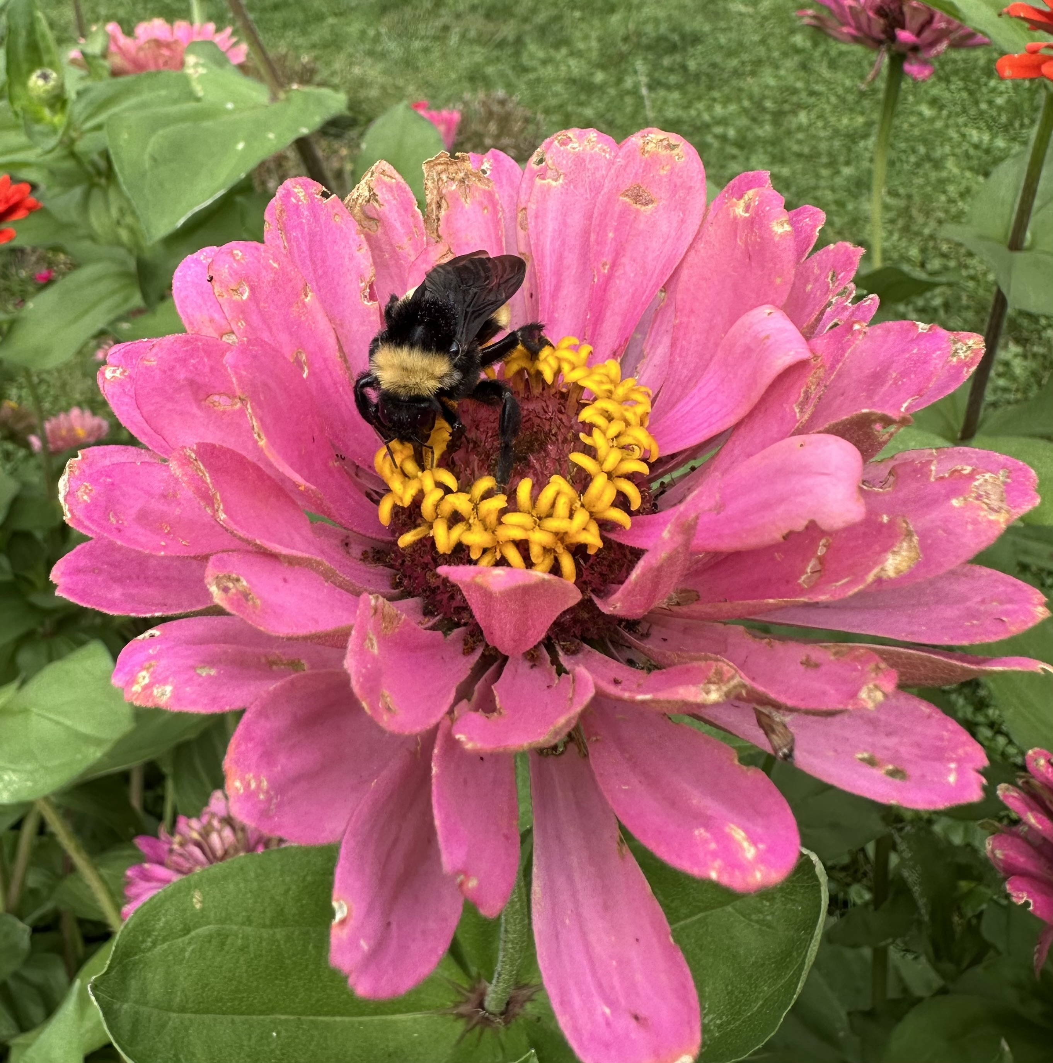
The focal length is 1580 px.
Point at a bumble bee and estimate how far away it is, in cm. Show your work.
Location: (446, 353)
Opposite edges: (389, 442), (500, 255)
Size in pixels = sqrt((500 - 389)^2 + (442 - 255)^2) = 217 px
True size: about 1.9 cm
Distance from the camera = focal length * true size / size in pixels = 1580 * 1.9 / 217 = 13.8 cm
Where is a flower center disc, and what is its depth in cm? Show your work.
Location: (543, 485)
Opposite edges: (392, 563), (649, 404)
Size in pixels = sqrt((649 - 392)^2 + (563 - 404)^2) = 302 px
True size: about 2.5 cm
Distance from the camera = focal length * true size / size in pixels = 1580 * 2.5 / 302 = 13.1 cm
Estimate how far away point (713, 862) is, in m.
0.111
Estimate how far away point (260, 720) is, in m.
0.114
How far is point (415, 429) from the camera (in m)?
0.133
